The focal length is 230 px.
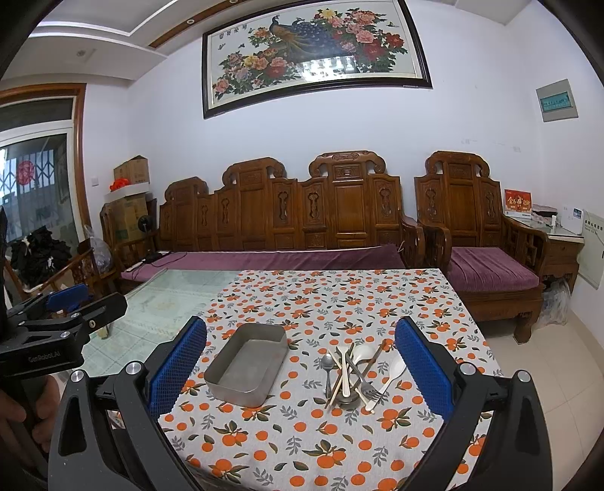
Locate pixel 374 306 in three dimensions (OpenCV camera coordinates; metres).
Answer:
(0.220, 0.154, 0.656)

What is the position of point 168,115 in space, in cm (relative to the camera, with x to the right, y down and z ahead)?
(-129.4, -136.2, 170.6)

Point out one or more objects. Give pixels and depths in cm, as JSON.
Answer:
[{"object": "metal fork", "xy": [364, 386], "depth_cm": 38.8}, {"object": "darker brown stick", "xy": [376, 355], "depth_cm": 46.8}, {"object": "white plastic spoon", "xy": [393, 374], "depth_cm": 40.2}, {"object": "orange-patterned tablecloth", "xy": [340, 298], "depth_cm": 72.7}, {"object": "small metal spoon", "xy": [327, 368], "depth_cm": 45.0}, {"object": "rectangular grey metal tray", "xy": [247, 369], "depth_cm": 46.5}]

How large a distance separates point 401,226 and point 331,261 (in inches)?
20.53

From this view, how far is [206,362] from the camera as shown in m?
0.49

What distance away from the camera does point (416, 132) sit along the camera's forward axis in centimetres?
129.8

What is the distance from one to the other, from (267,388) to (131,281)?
1.58 m

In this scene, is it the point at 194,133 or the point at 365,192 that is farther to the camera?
the point at 194,133

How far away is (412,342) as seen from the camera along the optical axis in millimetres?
94

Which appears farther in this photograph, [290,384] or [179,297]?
[179,297]

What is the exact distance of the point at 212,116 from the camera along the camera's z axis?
161.1 centimetres

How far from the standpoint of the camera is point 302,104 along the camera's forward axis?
143.9cm

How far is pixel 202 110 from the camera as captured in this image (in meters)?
1.62

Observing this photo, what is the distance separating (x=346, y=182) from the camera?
4.933 ft

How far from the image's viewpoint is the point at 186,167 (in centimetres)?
183.0

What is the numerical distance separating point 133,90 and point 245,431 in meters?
3.27

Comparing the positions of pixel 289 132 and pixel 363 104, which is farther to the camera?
pixel 289 132

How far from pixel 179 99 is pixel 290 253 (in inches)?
72.19
